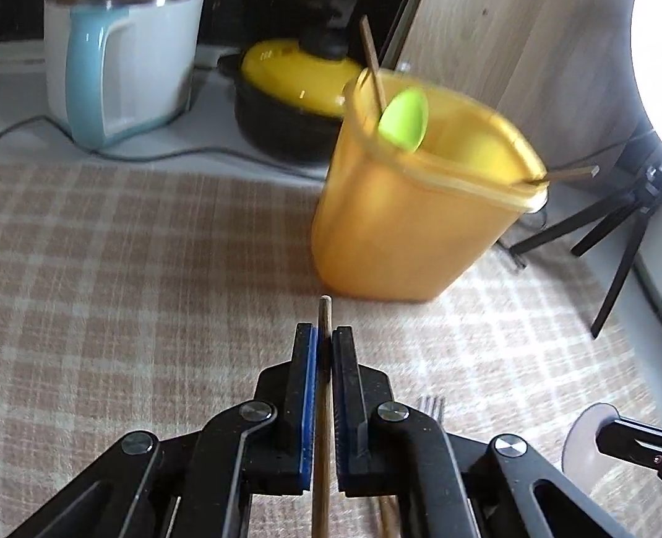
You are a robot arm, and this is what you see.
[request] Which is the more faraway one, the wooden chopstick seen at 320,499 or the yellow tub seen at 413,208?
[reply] the yellow tub
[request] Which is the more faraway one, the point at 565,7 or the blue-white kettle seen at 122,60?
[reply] the point at 565,7
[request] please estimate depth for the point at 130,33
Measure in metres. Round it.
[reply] about 0.24 metres
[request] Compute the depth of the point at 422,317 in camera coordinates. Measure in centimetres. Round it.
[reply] about 31 centimetres
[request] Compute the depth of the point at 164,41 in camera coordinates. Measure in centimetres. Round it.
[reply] about 27 centimetres
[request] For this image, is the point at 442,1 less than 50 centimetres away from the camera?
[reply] yes
